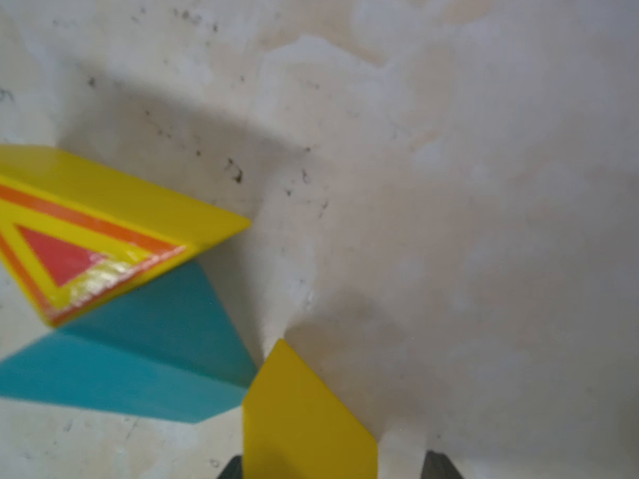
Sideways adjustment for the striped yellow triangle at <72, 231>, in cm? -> left by 5.2
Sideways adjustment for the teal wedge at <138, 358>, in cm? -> left by 4.1
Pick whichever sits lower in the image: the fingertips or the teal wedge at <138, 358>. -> the fingertips
